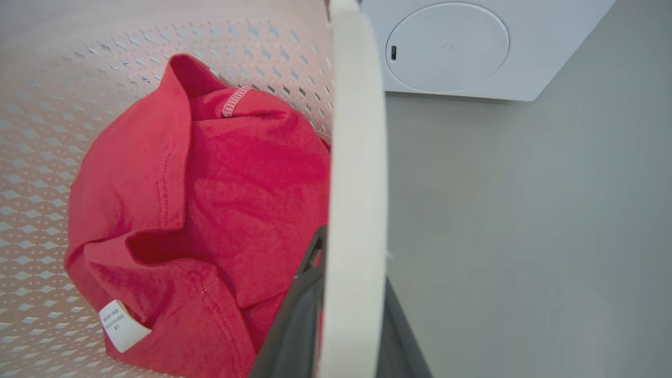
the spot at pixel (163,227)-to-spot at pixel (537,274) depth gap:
0.023 m
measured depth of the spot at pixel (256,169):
0.159 m
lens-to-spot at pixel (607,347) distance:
0.156 m
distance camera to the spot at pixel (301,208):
0.158 m
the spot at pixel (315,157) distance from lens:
0.157 m
